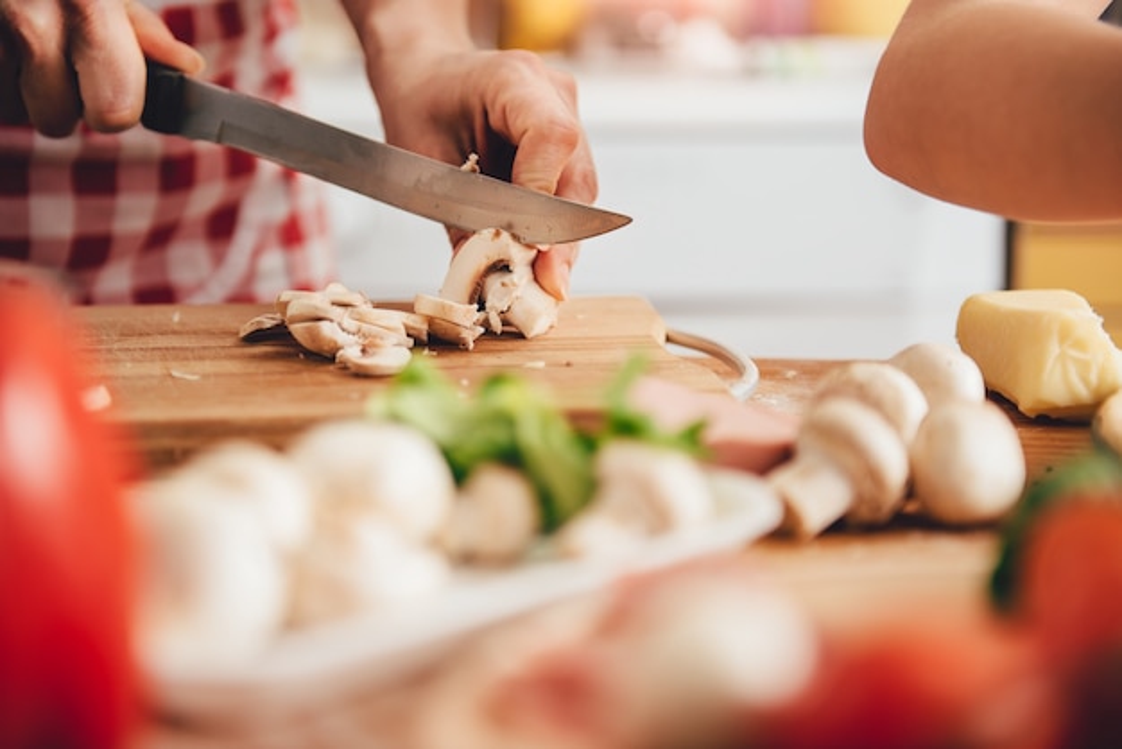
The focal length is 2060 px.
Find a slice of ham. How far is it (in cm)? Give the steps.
Position in the image: (723, 423)
Endpoints: (631, 389), (791, 448)
Size in pixels = sqrt((791 - 631)^2 + (448 - 389)^2) = 171 px
True size: about 5.9 cm
Distance from the camera = focal length * true size / size in pixels = 2060 * 5.9 / 171 = 71.1 cm
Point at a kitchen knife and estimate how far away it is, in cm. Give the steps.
Position in the image: (364, 163)
Endpoints: (146, 95), (630, 221)
Size in pixels = sqrt((630 - 146)^2 + (221 - 95)^2) = 500 px
True size: about 23.9 cm
Distance from the camera = focal length * true size / size in pixels = 2060 * 23.9 / 500 = 98.5 cm
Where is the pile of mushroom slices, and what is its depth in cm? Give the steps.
Position in the image: (441, 316)
Endpoints: (244, 337), (538, 287)
Size in pixels = sqrt((538 - 244)^2 + (337 - 287)^2) = 298 px
True size: about 13.4 cm
Distance from the camera = focal length * true size / size in pixels = 2060 * 13.4 / 298 = 92.6 cm
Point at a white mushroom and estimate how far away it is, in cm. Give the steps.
Position in the image: (205, 576)
Endpoints: (192, 473), (217, 663)
Size in pixels = sqrt((217 - 192)^2 + (663 - 473)^2) = 192 px
True size: about 5.0 cm
Distance from the camera = focal length * true size / size in pixels = 2060 * 5.0 / 192 = 53.6 cm
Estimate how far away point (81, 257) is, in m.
1.22
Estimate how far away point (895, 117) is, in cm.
94.4
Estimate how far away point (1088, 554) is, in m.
0.52
